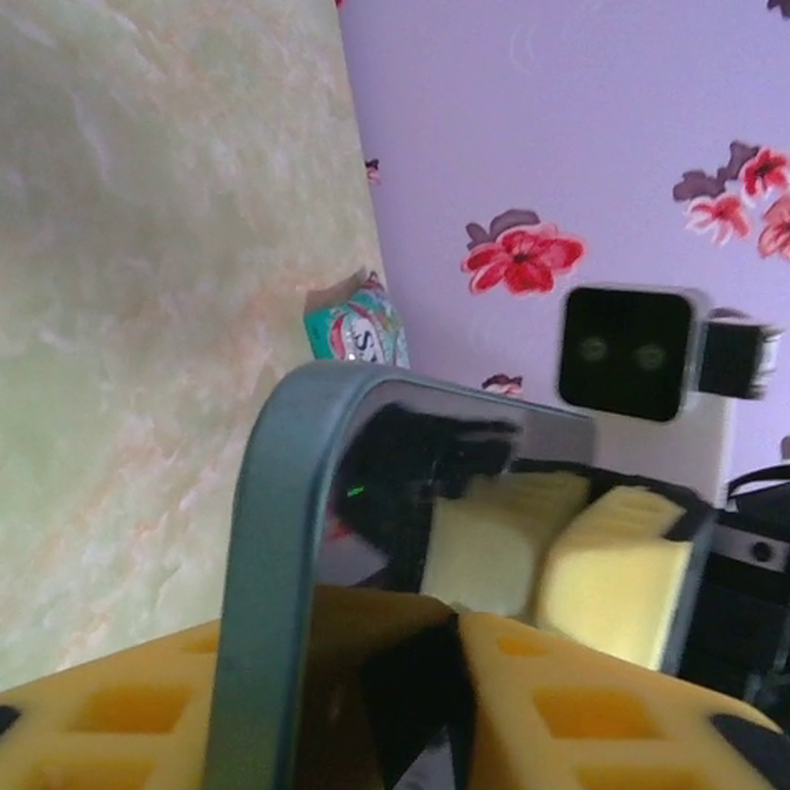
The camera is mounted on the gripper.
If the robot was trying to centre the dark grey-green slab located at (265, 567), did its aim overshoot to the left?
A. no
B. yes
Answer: A. no
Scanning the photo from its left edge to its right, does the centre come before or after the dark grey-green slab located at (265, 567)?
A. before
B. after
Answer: B. after
